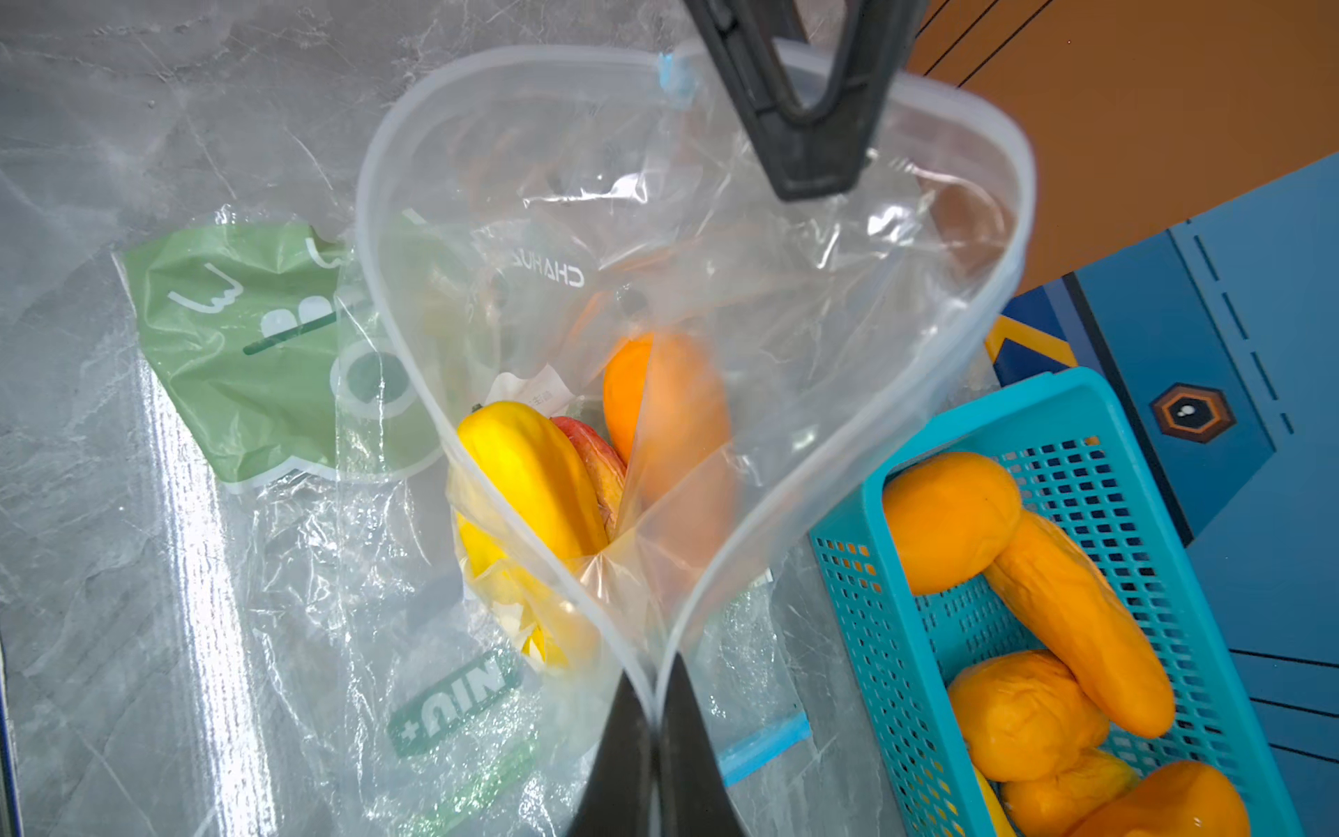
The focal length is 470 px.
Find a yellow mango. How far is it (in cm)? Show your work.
Location: (1043, 577)
Endpoints: (1058, 657), (1120, 600)
Size in the image = √((1120 - 1058)² + (657 - 600)²) = 84 px
Actual size ≈ 5.9 cm
Depth = focal length × actual size / size in the image = 470 × 5.9 / 84 = 33.0 cm
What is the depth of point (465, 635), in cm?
26.7
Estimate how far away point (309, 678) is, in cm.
24.1
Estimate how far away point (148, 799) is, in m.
0.213
